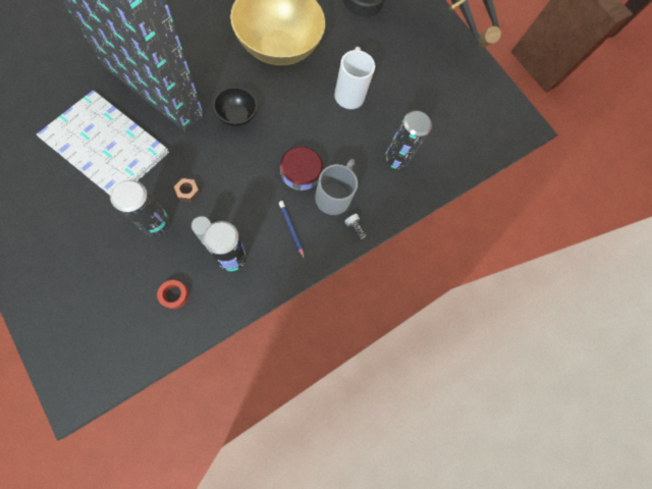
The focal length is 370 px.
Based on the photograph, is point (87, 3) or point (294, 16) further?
point (294, 16)

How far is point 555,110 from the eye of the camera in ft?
6.82

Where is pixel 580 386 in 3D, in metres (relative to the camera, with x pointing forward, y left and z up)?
(0.362, -0.252, -0.141)

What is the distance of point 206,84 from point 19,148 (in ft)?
1.24

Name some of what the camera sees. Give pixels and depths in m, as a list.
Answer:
- can (408, 139): 0.679 m
- mug (336, 187): 0.752 m

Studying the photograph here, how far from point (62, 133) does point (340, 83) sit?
1.826 ft

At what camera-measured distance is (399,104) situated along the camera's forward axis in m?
0.83

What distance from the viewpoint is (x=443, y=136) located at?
2.702 ft

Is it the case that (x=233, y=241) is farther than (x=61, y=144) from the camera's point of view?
No

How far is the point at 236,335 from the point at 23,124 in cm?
105.3

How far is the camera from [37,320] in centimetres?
62.2

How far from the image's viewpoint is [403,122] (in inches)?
26.23

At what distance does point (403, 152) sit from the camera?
2.358 feet

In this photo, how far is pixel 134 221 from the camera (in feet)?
1.99

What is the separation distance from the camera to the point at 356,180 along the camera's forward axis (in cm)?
68.2

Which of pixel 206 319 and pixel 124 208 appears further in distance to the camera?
pixel 206 319

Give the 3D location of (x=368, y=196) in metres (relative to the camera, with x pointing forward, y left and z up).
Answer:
(0.760, -0.088, 0.101)

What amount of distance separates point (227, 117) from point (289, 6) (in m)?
0.31
